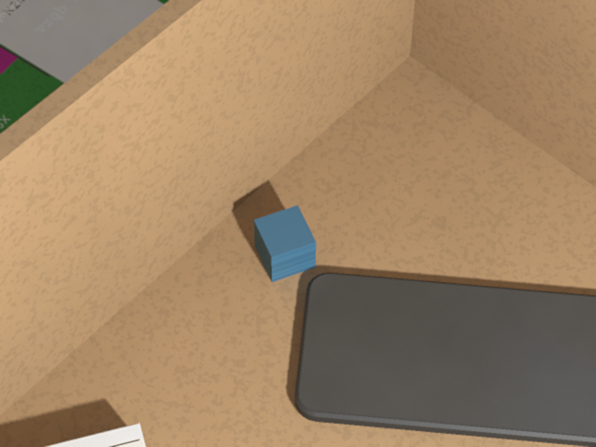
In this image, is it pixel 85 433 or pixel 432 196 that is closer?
pixel 85 433

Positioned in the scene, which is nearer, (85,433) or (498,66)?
(85,433)

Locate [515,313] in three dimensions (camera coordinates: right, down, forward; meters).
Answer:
(0.101, 0.042, 0.816)

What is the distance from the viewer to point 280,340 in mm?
817

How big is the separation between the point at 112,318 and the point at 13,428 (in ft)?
0.230

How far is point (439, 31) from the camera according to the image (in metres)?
0.875

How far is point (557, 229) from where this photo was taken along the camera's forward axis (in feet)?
2.794

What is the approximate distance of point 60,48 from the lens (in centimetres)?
175.5

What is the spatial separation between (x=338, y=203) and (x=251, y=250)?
5.0cm

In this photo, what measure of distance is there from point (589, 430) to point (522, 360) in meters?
0.044

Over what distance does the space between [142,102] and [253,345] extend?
14.6cm

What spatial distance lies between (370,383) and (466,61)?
7.05 inches

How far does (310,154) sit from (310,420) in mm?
148

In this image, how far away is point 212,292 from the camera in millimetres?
831

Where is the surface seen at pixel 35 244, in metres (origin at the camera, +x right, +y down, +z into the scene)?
(-0.108, 0.009, 0.727)

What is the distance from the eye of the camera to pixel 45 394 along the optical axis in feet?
2.629

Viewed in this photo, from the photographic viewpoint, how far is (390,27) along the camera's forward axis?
0.870 metres

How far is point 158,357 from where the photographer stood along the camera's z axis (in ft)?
2.665

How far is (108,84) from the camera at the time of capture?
695 millimetres

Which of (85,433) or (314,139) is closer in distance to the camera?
(85,433)

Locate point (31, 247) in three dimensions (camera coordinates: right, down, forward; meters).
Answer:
(-0.110, 0.010, 0.726)
